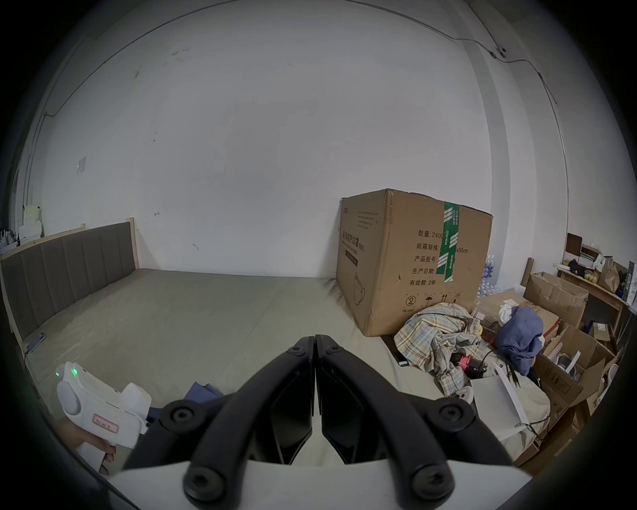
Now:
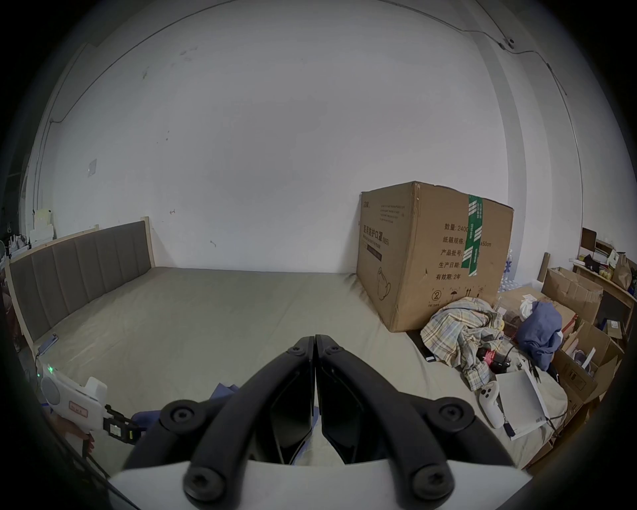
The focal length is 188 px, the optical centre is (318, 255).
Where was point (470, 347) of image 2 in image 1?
[443, 352]
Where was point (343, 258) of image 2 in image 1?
[323, 263]
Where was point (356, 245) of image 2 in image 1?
[335, 250]
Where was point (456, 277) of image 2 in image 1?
[431, 283]
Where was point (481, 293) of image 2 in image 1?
[458, 299]
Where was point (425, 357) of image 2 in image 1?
[398, 361]
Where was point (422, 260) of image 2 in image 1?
[395, 266]
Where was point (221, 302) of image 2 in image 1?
[201, 304]
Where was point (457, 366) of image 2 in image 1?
[430, 370]
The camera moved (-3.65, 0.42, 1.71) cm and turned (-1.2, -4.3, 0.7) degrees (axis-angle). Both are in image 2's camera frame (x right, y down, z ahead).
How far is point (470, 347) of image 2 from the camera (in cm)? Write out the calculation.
Match in image 1: (443, 352)
Lens distortion: too large to triangulate
Estimated depth: about 36.2 cm
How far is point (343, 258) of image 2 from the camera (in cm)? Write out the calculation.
Match in image 1: (323, 263)
Lens distortion: small
Without the rotation = (323, 263) rotated by (1.2, 4.3, -0.7) degrees = (337, 259)
Shift in x = 337 - 343 = -6 px, too small to triangulate
Estimated depth: about 115.5 cm
